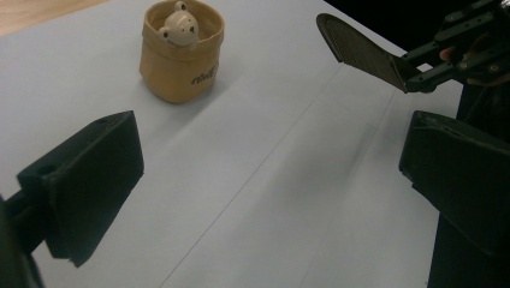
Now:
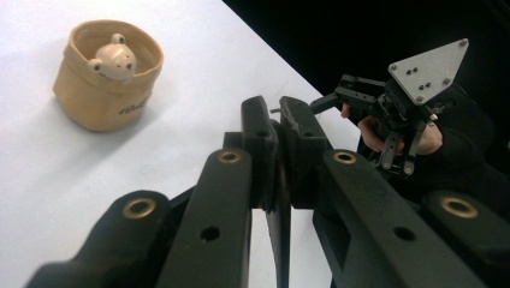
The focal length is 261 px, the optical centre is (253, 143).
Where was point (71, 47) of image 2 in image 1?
[146, 25]
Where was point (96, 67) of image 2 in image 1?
[165, 34]
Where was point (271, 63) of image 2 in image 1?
hidden
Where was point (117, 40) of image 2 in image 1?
[179, 6]
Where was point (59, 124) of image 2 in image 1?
[147, 100]
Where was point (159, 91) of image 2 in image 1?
[227, 65]
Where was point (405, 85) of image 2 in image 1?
out of view
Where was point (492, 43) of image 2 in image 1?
out of view
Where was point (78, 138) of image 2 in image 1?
[162, 110]
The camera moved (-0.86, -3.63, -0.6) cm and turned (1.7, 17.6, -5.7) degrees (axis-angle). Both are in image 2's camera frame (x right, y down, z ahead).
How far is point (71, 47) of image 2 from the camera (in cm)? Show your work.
Same point in image 1: (146, 25)
Lens distortion: small
Corrected for the turn = (146, 25) rotated by (-1.7, -17.6, 5.7) degrees = (53, -4)
Parallax in y = -4 − 47 = -51 px
Pixels from centre = -4 − 143 = -147 px
Depth = (focal length × move down − pixels from centre × move ahead) / parallax = (261 × (-3.63) − (-147) × (-0.6)) / (-51) = (-947.43 − 88.2) / (-51) = -1035.63 / (-51) = 20.3 cm
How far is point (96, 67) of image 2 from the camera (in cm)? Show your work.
Same point in image 1: (165, 34)
Lens distortion: small
Corrected for the turn = (165, 34) rotated by (-1.7, -17.6, 5.7) degrees = (78, 12)
Parallax in y = 12 − 67 = -55 px
Pixels from centre = 12 − 143 = -131 px
Depth = (focal length × move down − pixels from centre × move ahead) / parallax = (261 × (-3.63) − (-131) × (-0.6)) / (-55) = (-947.43 − 78.6) / (-55) = -1026.03 / (-55) = 18.7 cm
